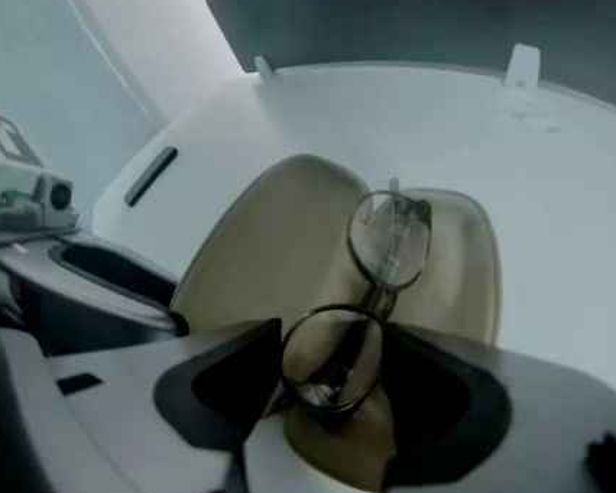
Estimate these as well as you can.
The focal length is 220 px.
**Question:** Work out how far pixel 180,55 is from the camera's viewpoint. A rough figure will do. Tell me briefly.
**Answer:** Looks like 525 mm.

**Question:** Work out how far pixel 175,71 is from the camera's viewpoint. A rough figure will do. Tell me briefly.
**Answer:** Looks like 551 mm.

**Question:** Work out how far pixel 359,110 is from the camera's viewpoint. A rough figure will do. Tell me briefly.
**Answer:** Looks like 235 mm.

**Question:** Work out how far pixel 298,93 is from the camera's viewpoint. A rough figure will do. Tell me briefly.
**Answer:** Looks like 324 mm.

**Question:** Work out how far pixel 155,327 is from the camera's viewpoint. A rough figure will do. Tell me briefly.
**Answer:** Looks like 83 mm.

